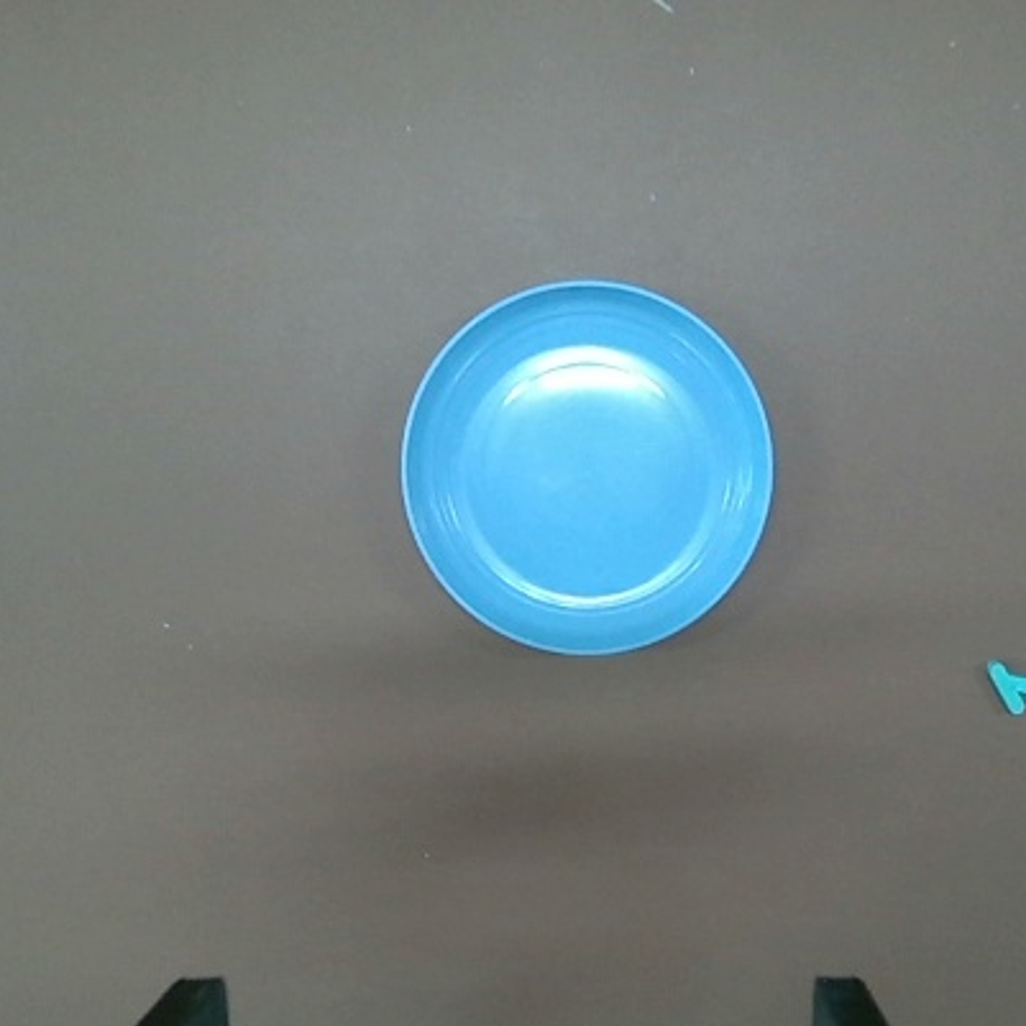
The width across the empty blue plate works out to 19.8 centimeters.
